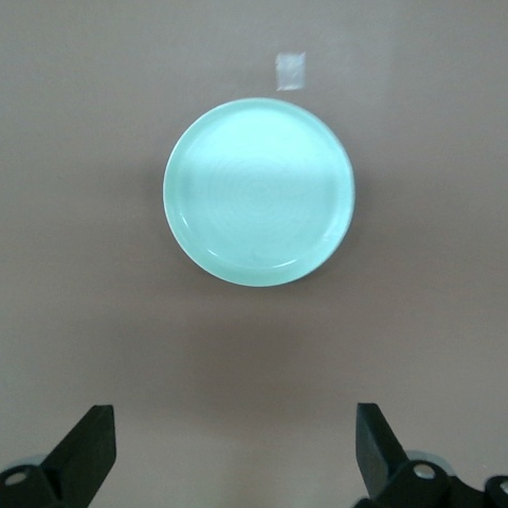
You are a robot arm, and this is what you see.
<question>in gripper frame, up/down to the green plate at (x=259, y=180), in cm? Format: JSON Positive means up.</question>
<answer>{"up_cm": 11.8}</answer>
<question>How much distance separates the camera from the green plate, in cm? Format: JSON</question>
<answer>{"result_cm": 40.8}</answer>
